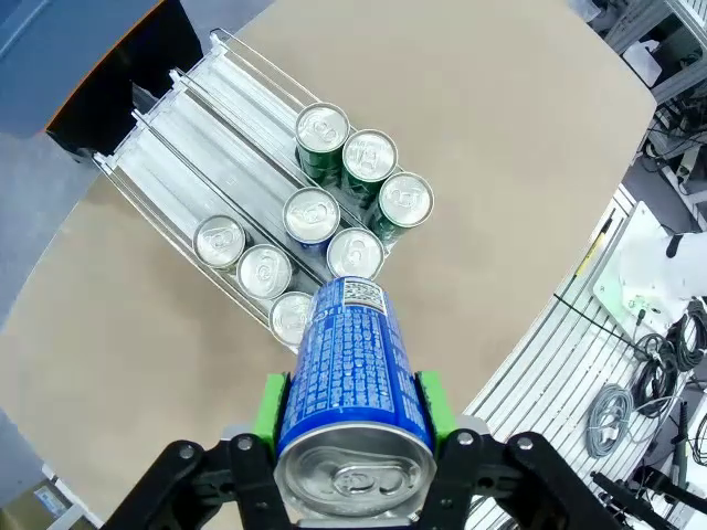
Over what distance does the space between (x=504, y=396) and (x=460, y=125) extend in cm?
45.7

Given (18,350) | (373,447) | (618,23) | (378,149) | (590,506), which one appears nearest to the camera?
(590,506)

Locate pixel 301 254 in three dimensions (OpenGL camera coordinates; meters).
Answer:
(-0.064, 0.015, -0.465)

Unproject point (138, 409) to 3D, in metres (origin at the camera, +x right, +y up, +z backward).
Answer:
(-0.295, -0.192, -0.460)

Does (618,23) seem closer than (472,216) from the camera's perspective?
No

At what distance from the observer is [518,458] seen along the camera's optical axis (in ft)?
0.30

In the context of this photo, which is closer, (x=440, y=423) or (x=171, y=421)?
(x=440, y=423)

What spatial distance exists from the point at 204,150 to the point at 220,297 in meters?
0.19

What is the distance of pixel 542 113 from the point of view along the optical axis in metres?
0.53

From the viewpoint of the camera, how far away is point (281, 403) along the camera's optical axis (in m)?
0.13

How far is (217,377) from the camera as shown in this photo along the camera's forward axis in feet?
1.55

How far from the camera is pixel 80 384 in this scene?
0.45 meters

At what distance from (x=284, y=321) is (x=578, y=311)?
57.0 centimetres

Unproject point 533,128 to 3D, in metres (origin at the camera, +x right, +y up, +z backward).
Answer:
(0.266, 0.208, -0.530)

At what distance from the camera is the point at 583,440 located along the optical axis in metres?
0.65

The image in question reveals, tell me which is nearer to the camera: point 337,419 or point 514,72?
point 337,419

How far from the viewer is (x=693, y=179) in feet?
4.81

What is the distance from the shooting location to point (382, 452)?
10.1 cm

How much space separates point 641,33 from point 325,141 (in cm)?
154.9

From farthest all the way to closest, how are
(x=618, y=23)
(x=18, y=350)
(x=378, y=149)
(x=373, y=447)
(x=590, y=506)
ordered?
1. (x=618, y=23)
2. (x=18, y=350)
3. (x=378, y=149)
4. (x=373, y=447)
5. (x=590, y=506)

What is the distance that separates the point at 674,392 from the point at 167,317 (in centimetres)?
101.2

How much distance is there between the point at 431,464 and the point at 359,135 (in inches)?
12.45

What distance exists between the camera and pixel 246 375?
1.565 ft
